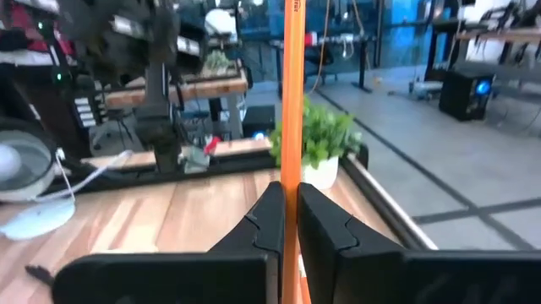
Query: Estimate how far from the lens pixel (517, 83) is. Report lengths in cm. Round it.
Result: About 283 centimeters.
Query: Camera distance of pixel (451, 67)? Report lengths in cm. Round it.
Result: It's 308 centimeters away.
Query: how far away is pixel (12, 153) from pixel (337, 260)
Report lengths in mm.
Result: approx 529 millimeters
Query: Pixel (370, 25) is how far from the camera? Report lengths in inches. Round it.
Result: Looks like 173 inches.
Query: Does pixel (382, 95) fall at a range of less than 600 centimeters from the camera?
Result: yep
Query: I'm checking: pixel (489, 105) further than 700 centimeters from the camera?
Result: nope
